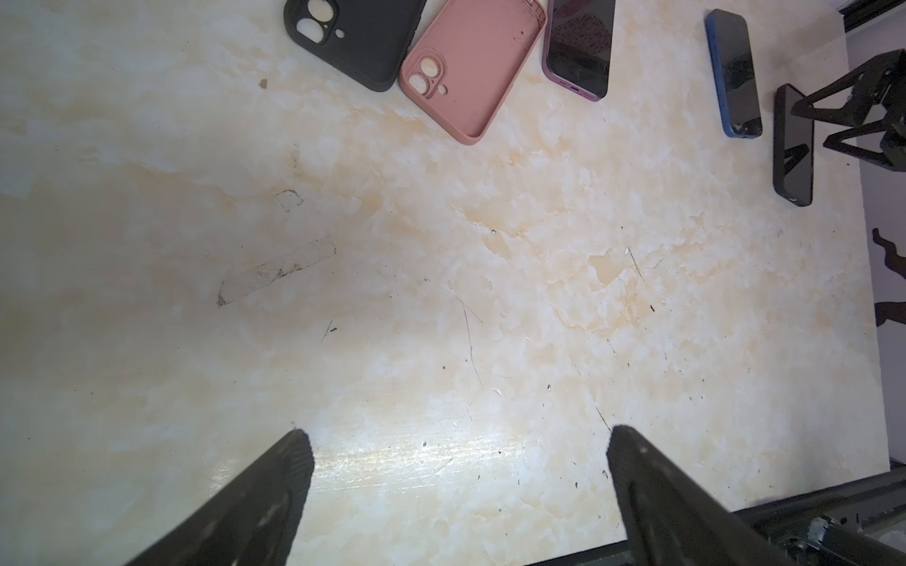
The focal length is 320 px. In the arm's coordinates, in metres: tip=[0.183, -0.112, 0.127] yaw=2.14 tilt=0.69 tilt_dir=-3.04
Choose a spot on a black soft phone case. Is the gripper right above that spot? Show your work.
Black soft phone case: at (375, 24)
Spot straight below the gripper: (389, 378)
Error right in the image ≈ -0.017 m
Error up in the image ≈ 0.230 m
Image right, in the arm's axes = (cos(yaw), sin(yaw)) = (cos(2.14), sin(2.14)) = (-0.539, 0.842)
Image up, in the arm's axes = (-sin(yaw), cos(yaw)) = (-0.842, -0.539)
Move = error right × image right + error up × image up = -0.017 × (-0.539, 0.842) + 0.230 × (-0.842, -0.539) = (-0.184, -0.138) m
Target = tip + move = (0.183, -0.112) + (-0.184, -0.138) = (-0.001, -0.250) m
Distance to move = √((-0.184)² + (-0.138)²) = 0.230 m
Lined up (within 0.02 m)? 0.230 ≥ 0.02, so no
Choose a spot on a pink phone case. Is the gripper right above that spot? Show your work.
Pink phone case: at (479, 38)
Spot straight below the gripper: (389, 378)
Error right in the image ≈ 0.066 m
Error up in the image ≈ 0.250 m
Image right, in the arm's axes = (cos(yaw), sin(yaw)) = (cos(2.14), sin(2.14)) = (-0.539, 0.842)
Image up, in the arm's axes = (-sin(yaw), cos(yaw)) = (-0.842, -0.539)
Move = error right × image right + error up × image up = 0.066 × (-0.539, 0.842) + 0.250 × (-0.842, -0.539) = (-0.246, -0.079) m
Target = tip + move = (0.183, -0.112) + (-0.246, -0.079) = (-0.063, -0.191) m
Distance to move = √((-0.246)² + (-0.079)²) = 0.258 m
Lined up (within 0.02 m)? 0.258 ≥ 0.02, so no
